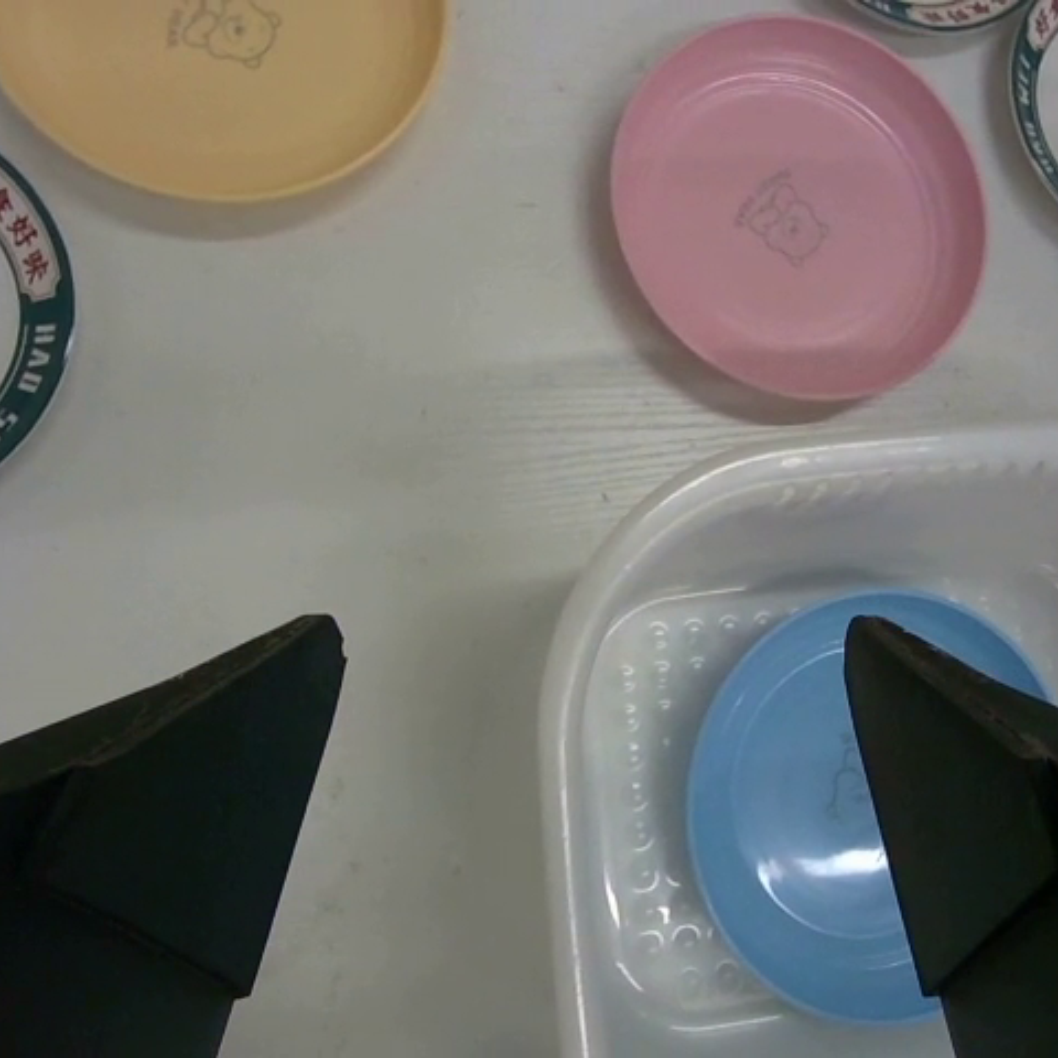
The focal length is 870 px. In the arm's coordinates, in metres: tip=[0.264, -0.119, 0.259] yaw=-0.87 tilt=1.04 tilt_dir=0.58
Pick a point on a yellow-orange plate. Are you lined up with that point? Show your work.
Yellow-orange plate: at (219, 100)
Spot straight below the gripper: (542, 647)
Gap right in the image ≈ -0.137 m
Gap up in the image ≈ 0.247 m
Image right, in the arm's axes = (cos(yaw), sin(yaw)) = (cos(-0.87), sin(-0.87)) = (0.645, -0.764)
Image up, in the arm's axes = (-sin(yaw), cos(yaw)) = (0.764, 0.645)
Move = gap right · image right + gap up · image up = -0.137 · (0.645, -0.764) + 0.247 · (0.764, 0.645) = (0.100, 0.264) m
Goal = tip + move = (0.264, -0.119) + (0.100, 0.264) = (0.364, 0.145) m
Length of the move = √(0.100² + 0.264²) = 0.282 m
Lined up (within 0.02 m)? 0.282 ≥ 0.02, so no
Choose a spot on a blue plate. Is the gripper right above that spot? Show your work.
Blue plate: at (781, 821)
Spot straight below the gripper: (542, 647)
Gap right in the image ≈ 0.124 m
Gap up in the image ≈ -0.079 m
Image right, in the arm's axes = (cos(yaw), sin(yaw)) = (cos(-0.87), sin(-0.87)) = (0.645, -0.764)
Image up, in the arm's axes = (-sin(yaw), cos(yaw)) = (0.764, 0.645)
Move = gap right · image right + gap up · image up = 0.124 · (0.645, -0.764) + (-0.079) · (0.764, 0.645) = (0.020, -0.146) m
Goal = tip + move = (0.264, -0.119) + (0.020, -0.146) = (0.284, -0.265) m
Length of the move = √(0.020² + (-0.146)²) = 0.147 m
Lined up (within 0.02 m)? 0.147 ≥ 0.02, so no
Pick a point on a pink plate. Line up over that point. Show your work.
Pink plate: at (801, 203)
Spot straight below the gripper: (542, 647)
Gap right in the image ≈ 0.144 m
Gap up in the image ≈ 0.228 m
Image right, in the arm's axes = (cos(yaw), sin(yaw)) = (cos(-0.87), sin(-0.87)) = (0.645, -0.764)
Image up, in the arm's axes = (-sin(yaw), cos(yaw)) = (0.764, 0.645)
Move = gap right · image right + gap up · image up = 0.144 · (0.645, -0.764) + 0.228 · (0.764, 0.645) = (0.267, 0.037) m
Goal = tip + move = (0.264, -0.119) + (0.267, 0.037) = (0.531, -0.082) m
Length of the move = √(0.267² + 0.037²) = 0.270 m
Lined up already (within 0.02 m)? 0.270 ≥ 0.02, so no
